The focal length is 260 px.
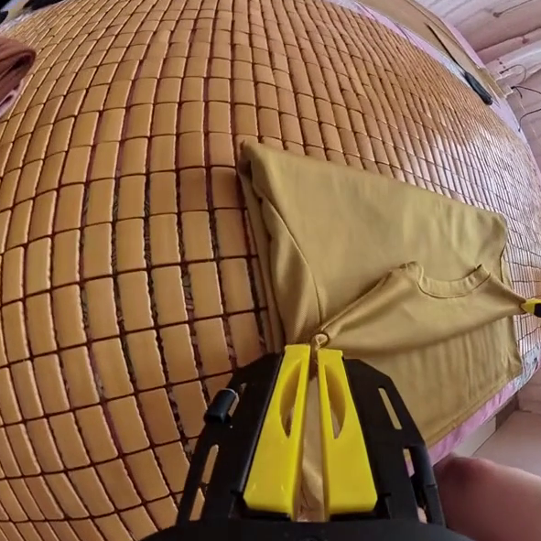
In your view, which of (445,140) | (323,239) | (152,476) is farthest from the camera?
(445,140)

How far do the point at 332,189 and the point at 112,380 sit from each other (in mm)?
272

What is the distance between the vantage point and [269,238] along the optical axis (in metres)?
0.231

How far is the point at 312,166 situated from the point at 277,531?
292mm

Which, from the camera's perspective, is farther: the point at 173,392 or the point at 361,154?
the point at 361,154

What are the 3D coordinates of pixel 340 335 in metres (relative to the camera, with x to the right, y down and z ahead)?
(0.068, 0.062, 0.238)

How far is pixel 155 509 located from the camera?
14.6cm

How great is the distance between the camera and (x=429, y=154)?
0.402m

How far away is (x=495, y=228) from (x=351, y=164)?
36.5 centimetres

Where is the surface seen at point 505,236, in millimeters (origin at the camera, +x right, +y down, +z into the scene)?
(493, -113, 415)

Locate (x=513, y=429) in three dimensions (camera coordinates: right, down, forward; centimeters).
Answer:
(178.9, 105.8, 106.7)

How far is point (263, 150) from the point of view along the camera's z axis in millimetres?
244

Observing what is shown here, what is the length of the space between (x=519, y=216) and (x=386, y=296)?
717 mm

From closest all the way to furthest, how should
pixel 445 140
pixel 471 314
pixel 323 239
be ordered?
pixel 323 239 → pixel 471 314 → pixel 445 140

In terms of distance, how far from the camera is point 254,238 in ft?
0.763

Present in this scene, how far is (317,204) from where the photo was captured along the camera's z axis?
26.2 cm

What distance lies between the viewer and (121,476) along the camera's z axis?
14.8 cm

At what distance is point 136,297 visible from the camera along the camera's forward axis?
0.634ft

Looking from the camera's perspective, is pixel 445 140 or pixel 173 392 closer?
pixel 173 392

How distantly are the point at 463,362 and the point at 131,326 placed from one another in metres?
0.431

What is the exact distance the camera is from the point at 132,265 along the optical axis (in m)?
0.199

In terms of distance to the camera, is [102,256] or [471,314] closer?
[102,256]

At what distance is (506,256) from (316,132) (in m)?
0.505
